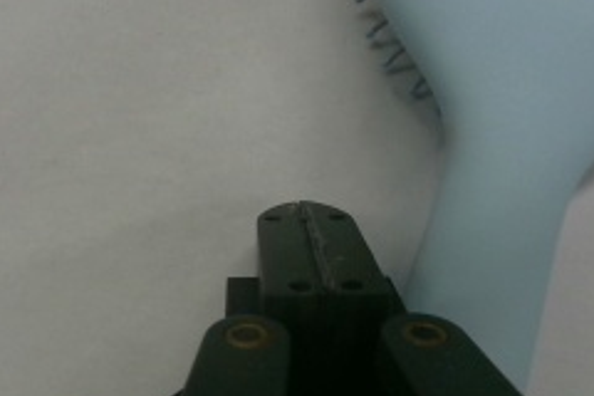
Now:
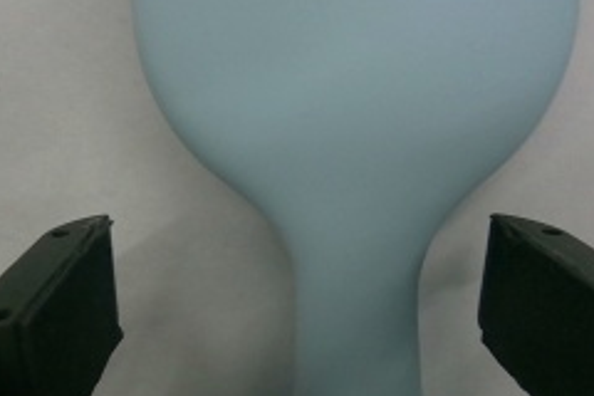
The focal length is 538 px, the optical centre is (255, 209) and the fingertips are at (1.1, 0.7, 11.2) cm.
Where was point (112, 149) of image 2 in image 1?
[276, 93]
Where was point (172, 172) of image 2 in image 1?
[337, 116]
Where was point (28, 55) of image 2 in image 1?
[190, 0]
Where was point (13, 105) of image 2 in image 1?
[174, 49]
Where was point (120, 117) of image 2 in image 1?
[283, 62]
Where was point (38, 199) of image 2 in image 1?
[198, 143]
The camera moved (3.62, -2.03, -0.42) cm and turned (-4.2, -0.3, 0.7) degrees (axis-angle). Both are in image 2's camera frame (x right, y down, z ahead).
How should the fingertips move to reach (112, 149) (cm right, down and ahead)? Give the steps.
Match in image 1: (276, 93)
Lens distortion: small
Corrected for the turn = (276, 93) rotated by (4.2, 0.3, -0.7) degrees = (278, 51)
Shift in x = 278 - 112 = 166 px
Pixels from centre = 278 - 255 = 23 px
Depth = (focal length · move right - pixels from centre · move ahead) / shift = (538 · 3.62 - 23 · (-0.42)) / 166 = (1947.56 - (-9.66)) / 166 = 1957.22 / 166 = 11.8 cm
Right of the camera = (x - centre x) · depth / focal length = (112 - 255) · 11.8 / 538 = -3.1 cm
Down from the camera = (y - centre y) · depth / focal length = (149 - 209) · 11.8 / 538 = -1.3 cm
From the fingertips = (right, down, depth) - fingertips = (-3.1, -1.3, 11.8) - (1.1, 0.7, 11.2) = (-4.2, -2.0, 0.6) cm
Between the fingers? maybe
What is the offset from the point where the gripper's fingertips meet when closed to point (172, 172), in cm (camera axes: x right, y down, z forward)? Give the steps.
Match in image 1: (337, 116)
Lens distortion: small
Corrected for the turn = (337, 116) rotated by (4.2, 0.3, -0.7) degrees = (340, 74)
Shift in x = 340 - 172 = 168 px
Pixels from centre = 340 - 255 = 85 px
Depth = (focal length · move right - pixels from centre · move ahead) / shift = (538 · 3.62 - 85 · (-0.42)) / 168 = (1947.56 - (-35.7)) / 168 = 1983.26 / 168 = 11.8 cm
Right of the camera = (x - centre x) · depth / focal length = (172 - 255) · 11.8 / 538 = -1.8 cm
Down from the camera = (y - centre y) · depth / focal length = (172 - 209) · 11.8 / 538 = -0.8 cm
From the fingertips = (right, down, depth) - fingertips = (-1.8, -0.8, 11.8) - (1.1, 0.7, 11.2) = (-2.9, -1.5, 0.6) cm
Between the fingers? maybe
